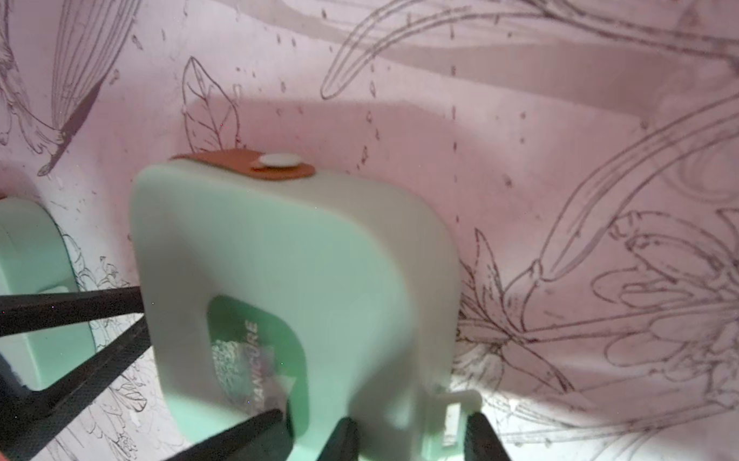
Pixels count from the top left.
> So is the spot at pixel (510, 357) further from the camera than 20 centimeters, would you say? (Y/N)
N.
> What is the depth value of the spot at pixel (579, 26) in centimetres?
6.9 centimeters.
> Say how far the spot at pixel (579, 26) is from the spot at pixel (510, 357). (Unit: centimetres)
7.7 centimeters.
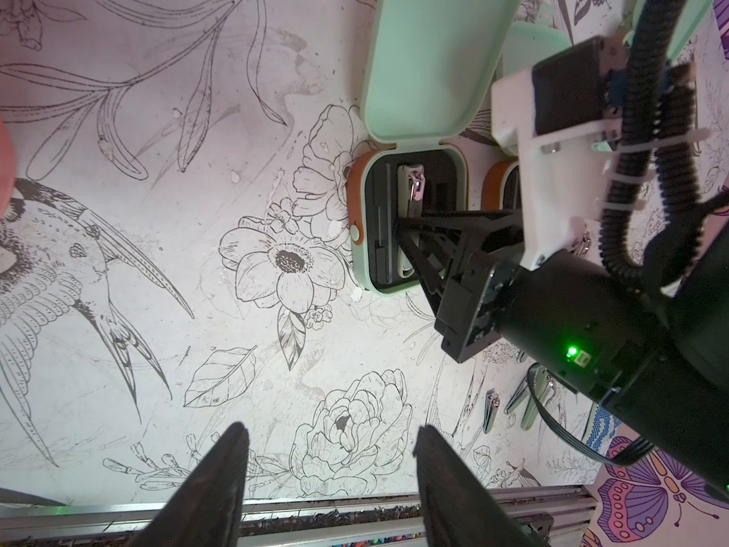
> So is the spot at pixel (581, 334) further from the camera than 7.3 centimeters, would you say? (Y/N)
Y.
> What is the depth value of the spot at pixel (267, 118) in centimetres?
19.3 centimeters.
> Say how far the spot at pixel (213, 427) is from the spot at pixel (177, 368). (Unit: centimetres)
5.4 centimeters.
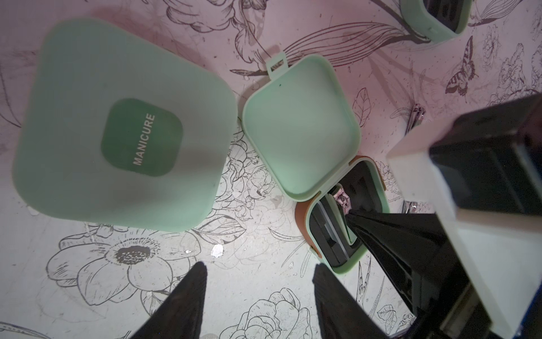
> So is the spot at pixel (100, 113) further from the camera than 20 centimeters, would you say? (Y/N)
N.
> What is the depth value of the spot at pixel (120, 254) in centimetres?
14.6 centimeters.
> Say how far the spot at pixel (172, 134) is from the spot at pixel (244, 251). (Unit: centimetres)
12.3 centimeters.
